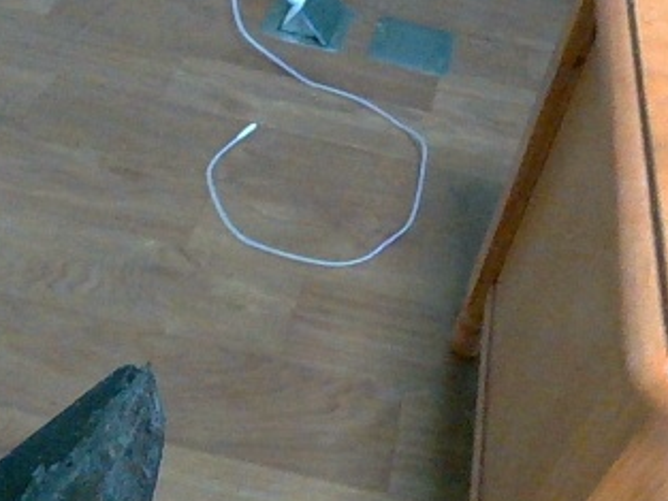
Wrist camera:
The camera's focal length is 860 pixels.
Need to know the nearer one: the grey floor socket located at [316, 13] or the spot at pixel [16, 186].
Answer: the spot at pixel [16, 186]
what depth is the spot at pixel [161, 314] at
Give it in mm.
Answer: roughly 868 mm
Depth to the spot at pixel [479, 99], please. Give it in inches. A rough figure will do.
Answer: roughly 46 in
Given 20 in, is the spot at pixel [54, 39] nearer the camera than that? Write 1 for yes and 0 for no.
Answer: 0
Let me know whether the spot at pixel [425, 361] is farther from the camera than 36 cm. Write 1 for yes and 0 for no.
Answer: 1
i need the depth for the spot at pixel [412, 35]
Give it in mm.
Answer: roughly 1257 mm
